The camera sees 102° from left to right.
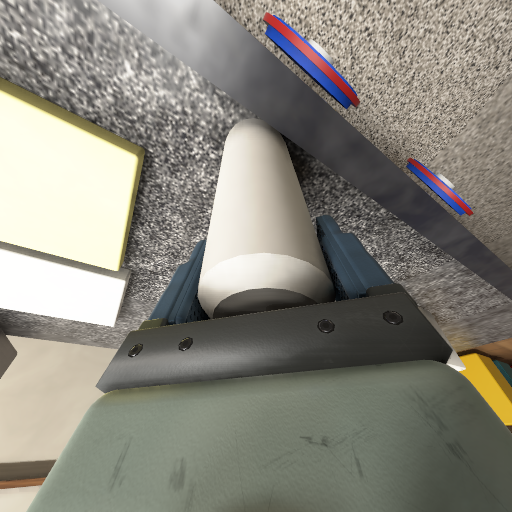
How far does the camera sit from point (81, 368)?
170.1 centimetres

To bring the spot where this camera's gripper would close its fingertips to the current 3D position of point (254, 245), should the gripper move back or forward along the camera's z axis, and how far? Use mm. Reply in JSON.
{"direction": "back", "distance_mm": 69}

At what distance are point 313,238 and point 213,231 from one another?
2.07 inches

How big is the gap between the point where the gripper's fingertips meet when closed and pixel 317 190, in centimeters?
16.0

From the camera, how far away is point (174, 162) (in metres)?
0.238

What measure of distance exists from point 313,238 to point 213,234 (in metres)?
0.052

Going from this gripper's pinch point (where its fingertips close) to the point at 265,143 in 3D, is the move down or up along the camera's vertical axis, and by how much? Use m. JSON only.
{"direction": "up", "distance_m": 0.080}

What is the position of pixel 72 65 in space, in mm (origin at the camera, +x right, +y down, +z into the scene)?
(-157, -163, 175)

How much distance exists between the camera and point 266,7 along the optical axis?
0.825 m

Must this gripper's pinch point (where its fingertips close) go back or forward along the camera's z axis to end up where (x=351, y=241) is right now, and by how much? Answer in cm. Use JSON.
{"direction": "back", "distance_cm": 4.8}

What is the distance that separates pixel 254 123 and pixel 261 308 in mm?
175

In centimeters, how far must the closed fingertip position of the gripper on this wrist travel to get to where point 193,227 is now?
19.1

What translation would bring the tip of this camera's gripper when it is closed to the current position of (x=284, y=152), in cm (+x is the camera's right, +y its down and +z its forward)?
(1.8, -8.0, 2.2)

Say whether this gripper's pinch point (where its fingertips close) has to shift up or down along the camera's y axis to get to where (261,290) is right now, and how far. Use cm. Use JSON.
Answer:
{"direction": "down", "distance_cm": 2.3}

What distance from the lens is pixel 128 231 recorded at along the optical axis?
302 millimetres

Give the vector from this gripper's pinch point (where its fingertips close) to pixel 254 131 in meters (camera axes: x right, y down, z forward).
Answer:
(-0.008, -0.098, 0.022)

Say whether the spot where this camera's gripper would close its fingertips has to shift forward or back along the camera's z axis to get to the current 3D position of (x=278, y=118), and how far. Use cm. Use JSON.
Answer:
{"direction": "forward", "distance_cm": 3.4}

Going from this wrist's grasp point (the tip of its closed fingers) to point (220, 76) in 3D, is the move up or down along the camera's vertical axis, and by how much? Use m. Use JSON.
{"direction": "up", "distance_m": 0.135}

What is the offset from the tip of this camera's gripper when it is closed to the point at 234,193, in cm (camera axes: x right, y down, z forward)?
(-1.9, -2.7, -3.7)

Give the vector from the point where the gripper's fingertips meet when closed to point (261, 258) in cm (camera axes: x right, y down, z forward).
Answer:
(-0.4, 1.0, -7.2)
